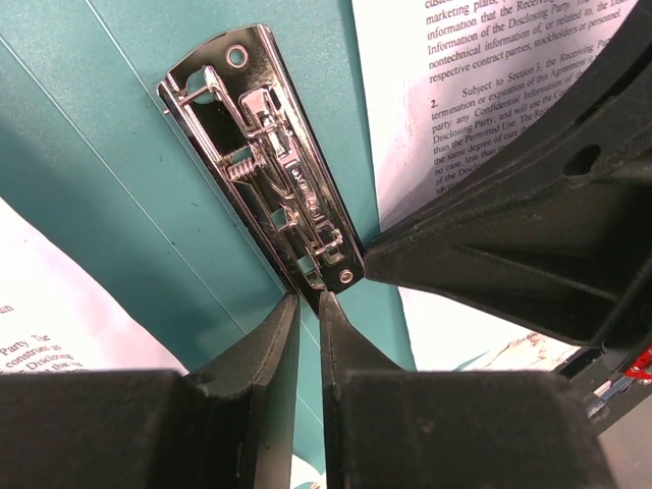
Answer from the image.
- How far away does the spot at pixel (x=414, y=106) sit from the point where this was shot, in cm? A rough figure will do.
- Looks like 14 cm.
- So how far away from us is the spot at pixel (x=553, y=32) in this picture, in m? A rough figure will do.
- 0.14 m.
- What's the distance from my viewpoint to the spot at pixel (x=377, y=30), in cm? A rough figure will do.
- 12 cm from the camera.
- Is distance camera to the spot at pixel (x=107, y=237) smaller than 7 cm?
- No
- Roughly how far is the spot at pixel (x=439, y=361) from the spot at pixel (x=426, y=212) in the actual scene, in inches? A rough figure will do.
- Around 4 in, point to point.
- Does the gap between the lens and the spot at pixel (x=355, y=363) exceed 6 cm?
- Yes
